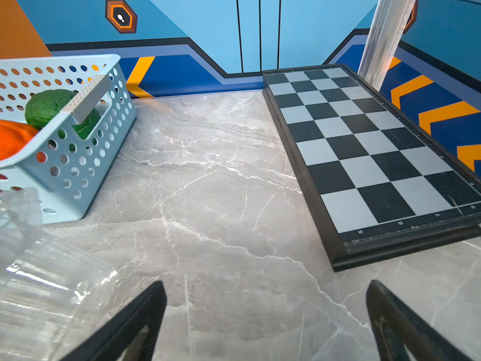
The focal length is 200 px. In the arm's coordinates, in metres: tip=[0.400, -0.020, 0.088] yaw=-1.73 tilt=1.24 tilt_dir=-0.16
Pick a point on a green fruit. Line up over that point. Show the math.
Green fruit: pixel (48, 102)
Where the gripper would land: (267, 327)
Error right in the image: about -0.260 m
Error up in the image: about 0.192 m
Image right, in the arm's axes = (cos(yaw), sin(yaw)) = (cos(-1.73), sin(-1.73)) = (-0.159, -0.987)
Image up, in the arm's axes = (-sin(yaw), cos(yaw)) = (0.987, -0.159)
Move = error right * image right + error up * image up = -0.260 * (-0.159, -0.987) + 0.192 * (0.987, -0.159) = (0.231, 0.226) m
Target = tip + move = (0.400, -0.020) + (0.231, 0.226) = (0.631, 0.206) m
Length of the move = sqrt(0.231^2 + 0.226^2) = 0.323 m
Lined up already (within 0.02 m)? 0.323 >= 0.02, so no
